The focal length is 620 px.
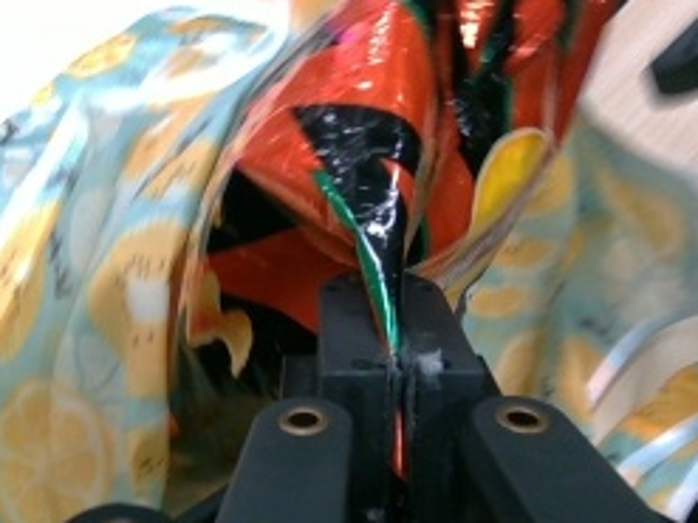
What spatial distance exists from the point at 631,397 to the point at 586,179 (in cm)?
12.2

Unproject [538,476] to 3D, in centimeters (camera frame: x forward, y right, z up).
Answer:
(6.2, 1.9, -2.2)

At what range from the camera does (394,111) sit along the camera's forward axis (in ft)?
0.335

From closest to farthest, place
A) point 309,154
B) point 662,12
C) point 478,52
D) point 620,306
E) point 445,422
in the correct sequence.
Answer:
point 445,422 → point 309,154 → point 478,52 → point 620,306 → point 662,12

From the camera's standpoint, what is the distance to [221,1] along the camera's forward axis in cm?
43.8

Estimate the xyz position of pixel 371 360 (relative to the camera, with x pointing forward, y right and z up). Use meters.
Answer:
(0.082, 0.003, -0.013)

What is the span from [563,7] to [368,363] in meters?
0.105

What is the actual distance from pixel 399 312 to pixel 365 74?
4.4 centimetres

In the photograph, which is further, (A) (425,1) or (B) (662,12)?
(B) (662,12)

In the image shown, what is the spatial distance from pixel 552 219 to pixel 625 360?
0.084 m

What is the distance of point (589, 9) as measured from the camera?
0.490ft

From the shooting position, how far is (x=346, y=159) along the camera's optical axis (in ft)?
0.325

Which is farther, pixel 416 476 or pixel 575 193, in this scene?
pixel 575 193

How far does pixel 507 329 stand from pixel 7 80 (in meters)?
0.334

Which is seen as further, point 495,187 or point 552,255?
point 552,255

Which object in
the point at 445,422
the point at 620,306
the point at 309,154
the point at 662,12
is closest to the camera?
the point at 445,422

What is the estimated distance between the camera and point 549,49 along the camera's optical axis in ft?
0.473

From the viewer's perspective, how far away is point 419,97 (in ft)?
0.353

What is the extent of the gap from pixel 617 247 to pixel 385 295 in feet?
0.859

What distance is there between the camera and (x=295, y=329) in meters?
0.136

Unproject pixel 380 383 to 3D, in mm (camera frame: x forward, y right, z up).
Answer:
(79, 4, -16)

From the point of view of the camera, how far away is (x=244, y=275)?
0.131 m

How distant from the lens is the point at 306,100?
0.359 feet
